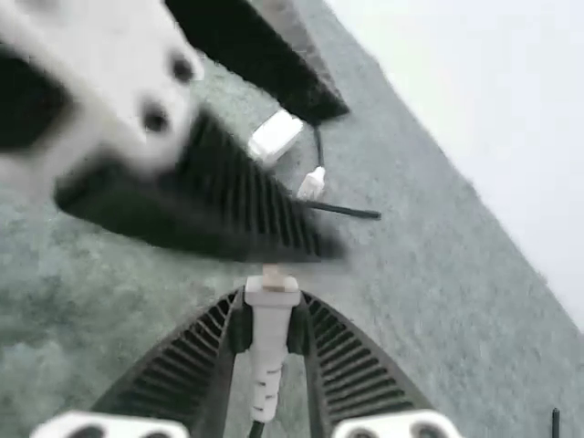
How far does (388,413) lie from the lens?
7.5cm

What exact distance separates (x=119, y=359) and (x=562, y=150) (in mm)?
419

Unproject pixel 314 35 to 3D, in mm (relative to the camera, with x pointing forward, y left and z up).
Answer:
(473, -15, 212)

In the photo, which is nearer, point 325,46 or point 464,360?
point 464,360

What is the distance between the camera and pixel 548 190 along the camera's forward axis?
41.7 centimetres

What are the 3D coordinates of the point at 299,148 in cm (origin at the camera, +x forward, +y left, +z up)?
(34.4, 0.1, 6.0)

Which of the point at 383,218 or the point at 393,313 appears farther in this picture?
the point at 383,218

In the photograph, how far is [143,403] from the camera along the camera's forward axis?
2.89 inches

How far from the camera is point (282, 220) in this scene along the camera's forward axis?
8.9 cm

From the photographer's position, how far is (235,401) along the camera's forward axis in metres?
0.205

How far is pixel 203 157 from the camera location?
0.239 feet

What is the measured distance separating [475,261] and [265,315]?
0.334 metres

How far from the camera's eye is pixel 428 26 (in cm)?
45.9

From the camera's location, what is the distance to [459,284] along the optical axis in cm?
35.9

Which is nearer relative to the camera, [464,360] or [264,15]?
[264,15]

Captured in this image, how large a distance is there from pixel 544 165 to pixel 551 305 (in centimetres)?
14.3

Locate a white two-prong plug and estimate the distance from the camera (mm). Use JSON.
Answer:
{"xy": [270, 314], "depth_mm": 110}

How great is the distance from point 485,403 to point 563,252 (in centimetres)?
20.9
